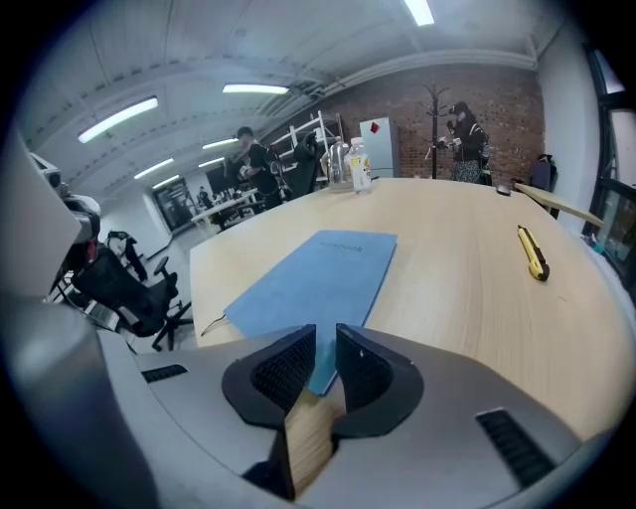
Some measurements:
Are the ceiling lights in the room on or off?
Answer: On
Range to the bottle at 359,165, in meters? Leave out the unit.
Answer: 0.453
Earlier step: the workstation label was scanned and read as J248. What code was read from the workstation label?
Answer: The workstation label was read as J248.
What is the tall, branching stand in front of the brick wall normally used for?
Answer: It is normally used for hanging coats, hats and similar items.
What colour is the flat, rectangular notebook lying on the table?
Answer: Blue
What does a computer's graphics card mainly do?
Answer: It processes and renders images for output to a display.
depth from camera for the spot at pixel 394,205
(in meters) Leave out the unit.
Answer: 0.365
